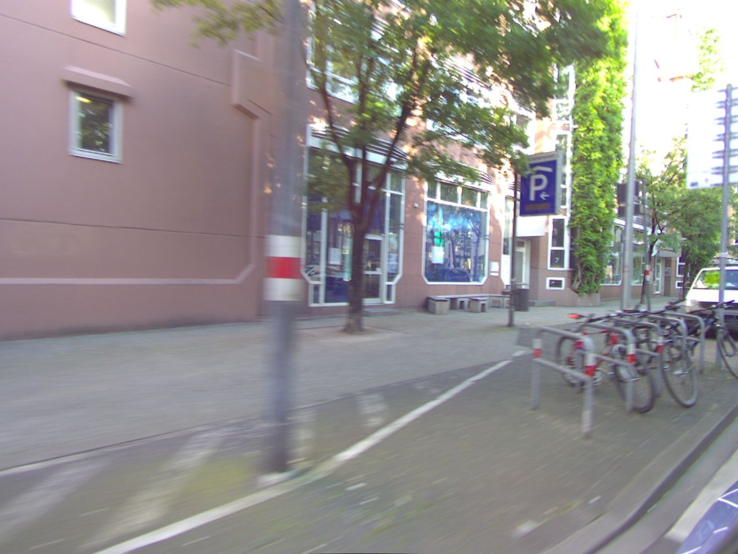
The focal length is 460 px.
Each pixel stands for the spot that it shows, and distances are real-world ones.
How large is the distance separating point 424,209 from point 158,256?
8831mm

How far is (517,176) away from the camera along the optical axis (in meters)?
11.9

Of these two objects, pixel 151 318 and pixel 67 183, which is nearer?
pixel 67 183

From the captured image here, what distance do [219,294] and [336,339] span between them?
3473mm

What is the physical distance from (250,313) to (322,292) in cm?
229

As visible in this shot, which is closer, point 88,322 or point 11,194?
point 11,194

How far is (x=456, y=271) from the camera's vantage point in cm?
1740

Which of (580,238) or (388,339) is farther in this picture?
(580,238)

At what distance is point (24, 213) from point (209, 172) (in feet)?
12.1

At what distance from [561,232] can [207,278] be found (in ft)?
50.4

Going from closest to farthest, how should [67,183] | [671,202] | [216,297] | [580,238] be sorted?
[67,183]
[216,297]
[580,238]
[671,202]

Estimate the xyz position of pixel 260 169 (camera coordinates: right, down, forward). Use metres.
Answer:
(-2.73, -2.60, 11.49)

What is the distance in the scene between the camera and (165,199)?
10.1 metres

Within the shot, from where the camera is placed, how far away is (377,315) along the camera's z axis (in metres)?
13.4

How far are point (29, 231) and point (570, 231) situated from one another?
750 inches

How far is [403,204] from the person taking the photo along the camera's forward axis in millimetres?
15013

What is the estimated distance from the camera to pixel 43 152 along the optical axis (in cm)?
853

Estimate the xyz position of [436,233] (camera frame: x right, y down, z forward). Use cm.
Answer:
(242, -151, 1650)

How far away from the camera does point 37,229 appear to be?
8.52 meters

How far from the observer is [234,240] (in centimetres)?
1121

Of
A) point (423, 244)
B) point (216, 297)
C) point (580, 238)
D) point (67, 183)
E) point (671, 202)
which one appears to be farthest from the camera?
point (671, 202)

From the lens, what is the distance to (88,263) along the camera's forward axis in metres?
9.11

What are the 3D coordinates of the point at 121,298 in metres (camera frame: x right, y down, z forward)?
(-5.12, 0.42, 9.44)
